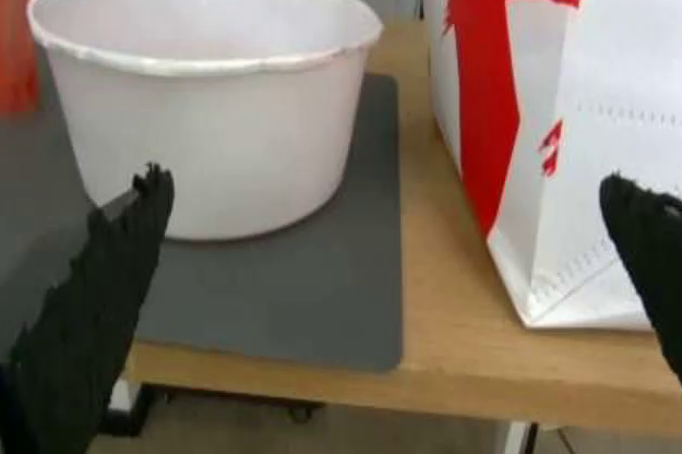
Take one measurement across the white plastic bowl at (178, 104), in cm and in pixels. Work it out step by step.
Real span: about 17.7 cm
Edge pixels: (62, 104), (356, 104)
Span in the image = 356 - 62 = 294 px
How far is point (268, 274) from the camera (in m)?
0.315
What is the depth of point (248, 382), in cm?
27.4
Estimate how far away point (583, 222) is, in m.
0.275
